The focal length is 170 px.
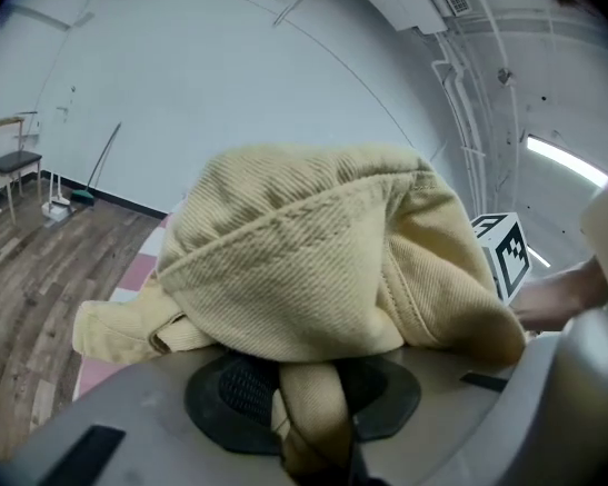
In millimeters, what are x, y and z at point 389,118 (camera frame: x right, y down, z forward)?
(967, -1400, 1529)

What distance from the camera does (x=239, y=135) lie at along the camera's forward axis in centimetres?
120.1

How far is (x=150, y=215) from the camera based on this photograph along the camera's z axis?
1.240m

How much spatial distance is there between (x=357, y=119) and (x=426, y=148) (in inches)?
50.78

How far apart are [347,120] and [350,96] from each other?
24.6cm

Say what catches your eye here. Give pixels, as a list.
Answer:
- yellow corduroy garment [318,254]

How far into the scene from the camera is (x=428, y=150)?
195.3cm

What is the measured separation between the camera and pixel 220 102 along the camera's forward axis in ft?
3.295

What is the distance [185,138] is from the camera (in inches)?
41.27

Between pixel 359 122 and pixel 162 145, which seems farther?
pixel 359 122

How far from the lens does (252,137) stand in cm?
125.0

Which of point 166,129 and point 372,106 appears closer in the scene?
point 166,129

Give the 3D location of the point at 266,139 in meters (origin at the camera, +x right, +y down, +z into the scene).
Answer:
(-0.319, -0.896, 1.298)

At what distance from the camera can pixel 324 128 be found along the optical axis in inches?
55.34

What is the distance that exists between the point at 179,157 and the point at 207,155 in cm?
24.0

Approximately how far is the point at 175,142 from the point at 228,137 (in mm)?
447

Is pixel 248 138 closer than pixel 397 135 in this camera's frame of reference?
Yes

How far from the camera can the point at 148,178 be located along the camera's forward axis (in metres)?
1.077
